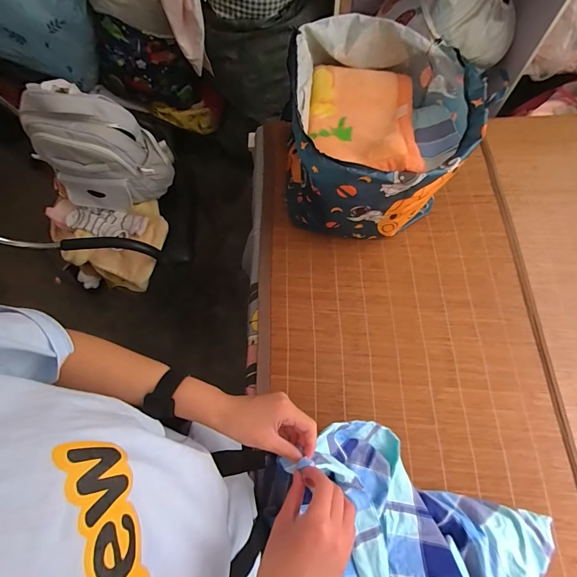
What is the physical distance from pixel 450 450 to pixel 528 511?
177 mm

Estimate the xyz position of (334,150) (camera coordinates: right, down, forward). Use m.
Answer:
(0.112, -0.334, 0.823)

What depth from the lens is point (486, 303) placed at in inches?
35.69

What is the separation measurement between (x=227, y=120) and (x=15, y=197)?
1264 mm

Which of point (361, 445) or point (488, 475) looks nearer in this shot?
point (361, 445)

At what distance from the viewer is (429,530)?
636 mm

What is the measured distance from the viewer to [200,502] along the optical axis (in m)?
0.342

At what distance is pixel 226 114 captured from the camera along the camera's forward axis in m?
1.560

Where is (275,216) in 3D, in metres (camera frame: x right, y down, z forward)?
(-0.041, -0.223, 1.051)

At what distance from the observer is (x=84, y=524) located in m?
0.219

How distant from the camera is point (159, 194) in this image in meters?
1.187

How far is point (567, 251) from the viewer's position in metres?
0.939

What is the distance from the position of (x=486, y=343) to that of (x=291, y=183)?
2.308ft

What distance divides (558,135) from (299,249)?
3.029 ft

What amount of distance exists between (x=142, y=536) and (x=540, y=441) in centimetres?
87.9

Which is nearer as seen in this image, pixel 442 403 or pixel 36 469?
pixel 36 469

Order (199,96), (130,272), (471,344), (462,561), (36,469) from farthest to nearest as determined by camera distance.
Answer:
(199,96)
(130,272)
(471,344)
(462,561)
(36,469)

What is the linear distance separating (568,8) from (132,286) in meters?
1.778

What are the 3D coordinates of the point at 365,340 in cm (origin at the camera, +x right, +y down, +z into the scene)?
(20.4, 13.7, 90.0)

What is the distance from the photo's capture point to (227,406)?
408mm

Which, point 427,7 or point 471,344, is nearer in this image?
point 471,344

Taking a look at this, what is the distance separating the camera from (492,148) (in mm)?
1058

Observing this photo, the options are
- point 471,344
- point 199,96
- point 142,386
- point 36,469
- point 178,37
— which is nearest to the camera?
point 36,469
